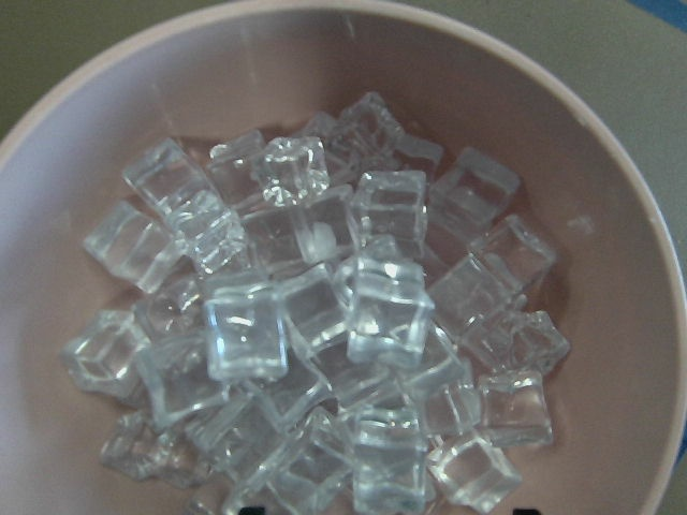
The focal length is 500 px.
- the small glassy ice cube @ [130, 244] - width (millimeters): 28
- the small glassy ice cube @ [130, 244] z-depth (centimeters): 17.1
